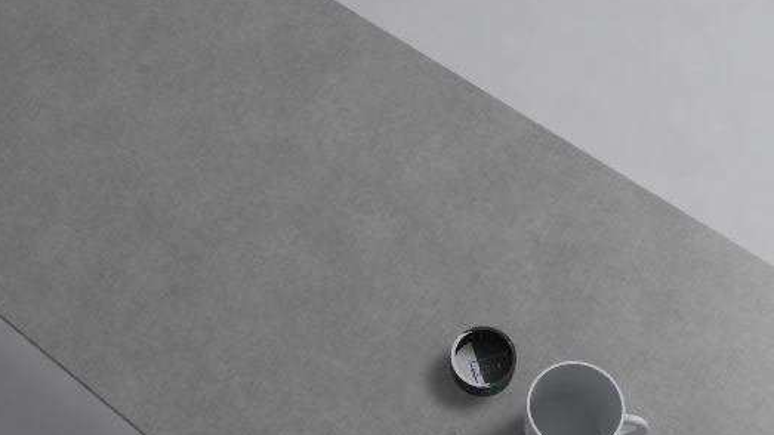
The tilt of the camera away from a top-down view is 27°.
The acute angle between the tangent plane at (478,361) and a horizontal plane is 0°.
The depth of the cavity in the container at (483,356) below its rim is 3 cm.
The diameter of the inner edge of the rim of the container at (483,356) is 6 cm.
